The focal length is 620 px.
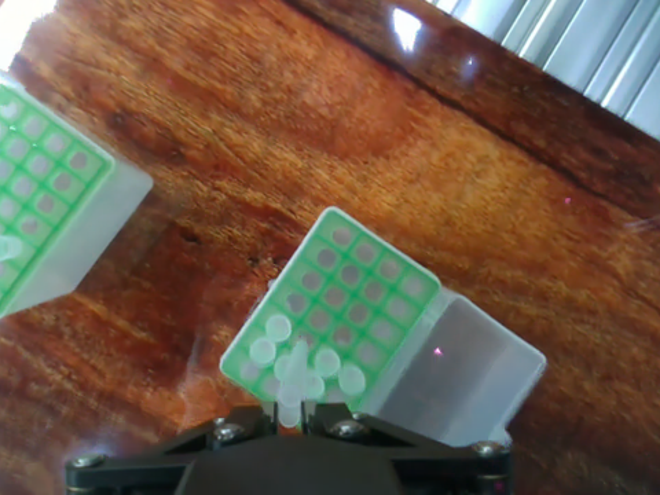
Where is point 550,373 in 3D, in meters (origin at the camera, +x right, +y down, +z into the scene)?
(0.180, 0.103, 0.521)

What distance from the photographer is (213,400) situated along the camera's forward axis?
0.512m

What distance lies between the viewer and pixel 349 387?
1.211 ft

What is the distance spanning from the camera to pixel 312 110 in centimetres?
51.3

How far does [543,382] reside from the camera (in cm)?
52.1

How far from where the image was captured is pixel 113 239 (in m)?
0.508

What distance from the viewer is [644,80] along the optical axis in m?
0.525

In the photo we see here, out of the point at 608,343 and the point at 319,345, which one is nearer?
the point at 319,345

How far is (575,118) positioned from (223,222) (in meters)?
0.302

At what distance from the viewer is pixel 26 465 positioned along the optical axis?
50.5 centimetres

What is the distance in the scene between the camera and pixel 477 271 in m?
0.519

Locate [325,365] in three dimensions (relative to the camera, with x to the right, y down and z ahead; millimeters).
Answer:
(-3, 70, 372)

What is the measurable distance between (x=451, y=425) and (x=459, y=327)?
7.3 centimetres

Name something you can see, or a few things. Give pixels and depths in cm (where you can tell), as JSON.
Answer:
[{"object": "grey-sided holder", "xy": [352, 297], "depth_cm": 38.3}, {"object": "clear-sided holder", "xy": [7, 179]}, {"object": "wooden table", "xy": [267, 124], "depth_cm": 51.2}]

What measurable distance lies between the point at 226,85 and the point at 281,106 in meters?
0.049

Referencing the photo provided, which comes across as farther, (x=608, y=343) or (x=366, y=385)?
(x=608, y=343)

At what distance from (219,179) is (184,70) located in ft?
0.309
